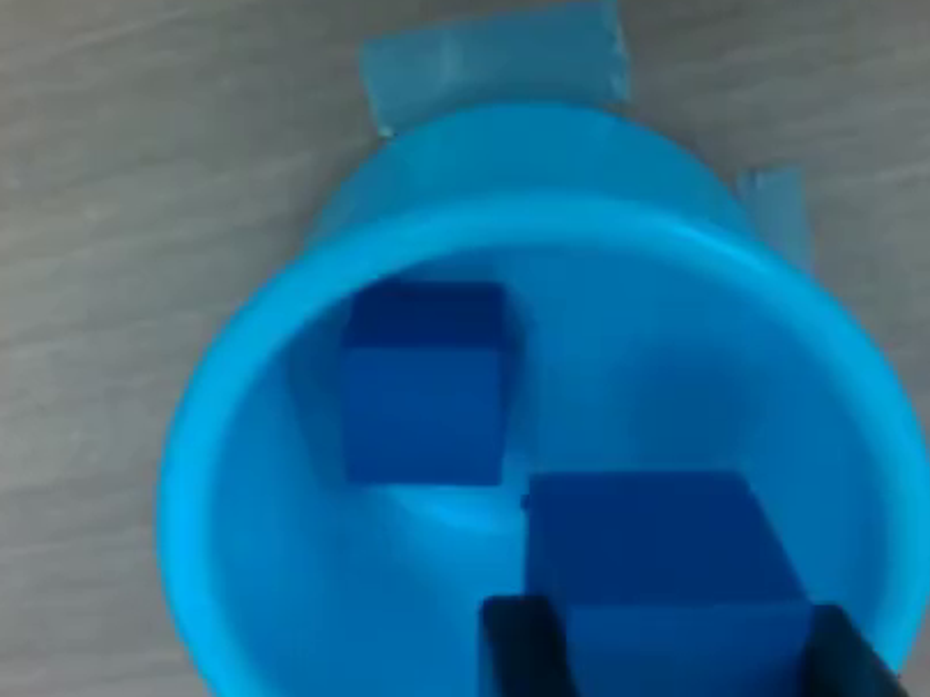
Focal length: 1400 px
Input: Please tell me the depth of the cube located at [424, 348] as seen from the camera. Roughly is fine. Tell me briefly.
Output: Along the camera's viewing axis, the cube located at [424, 348] is 0.22 m out.
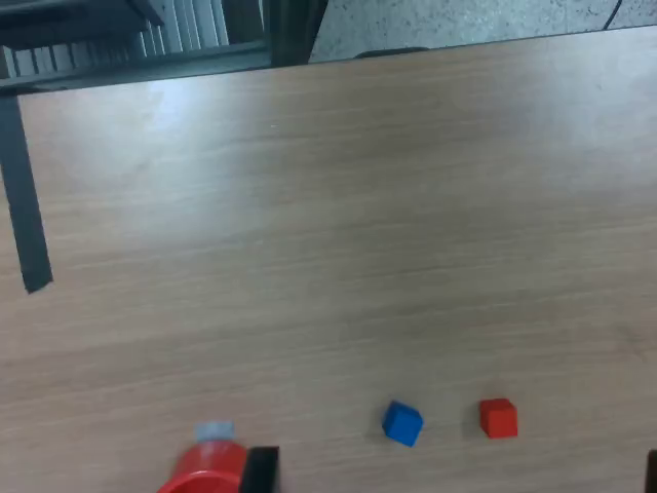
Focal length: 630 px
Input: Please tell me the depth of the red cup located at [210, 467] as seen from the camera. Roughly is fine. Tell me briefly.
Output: Along the camera's viewing axis, the red cup located at [210, 467] is 0.49 m out.
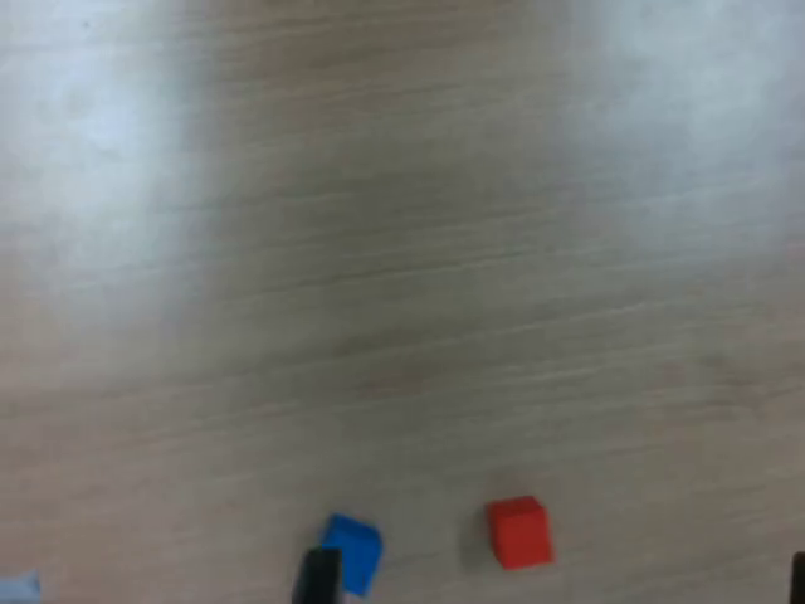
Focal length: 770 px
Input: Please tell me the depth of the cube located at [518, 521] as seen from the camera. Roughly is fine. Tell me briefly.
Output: Along the camera's viewing axis, the cube located at [518, 521] is 0.37 m out.
